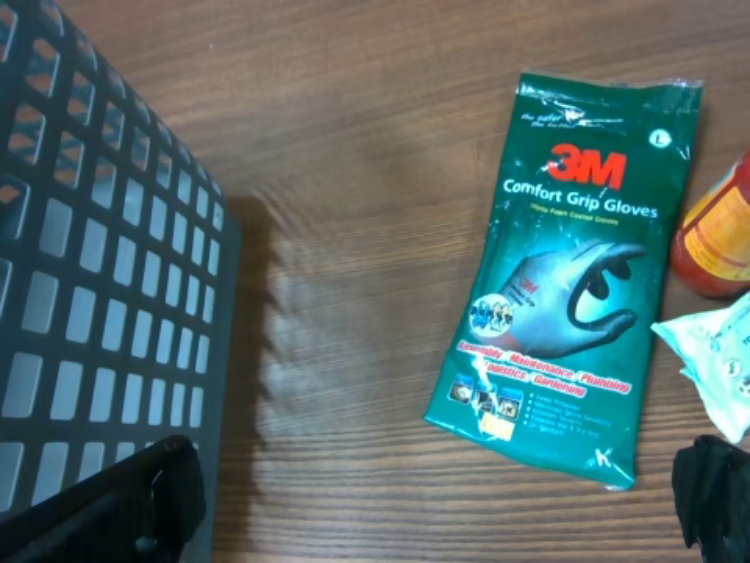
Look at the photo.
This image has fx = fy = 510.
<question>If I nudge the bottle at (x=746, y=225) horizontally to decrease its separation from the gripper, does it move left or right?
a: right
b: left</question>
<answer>b</answer>
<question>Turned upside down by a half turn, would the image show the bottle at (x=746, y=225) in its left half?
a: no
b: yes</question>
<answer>b</answer>
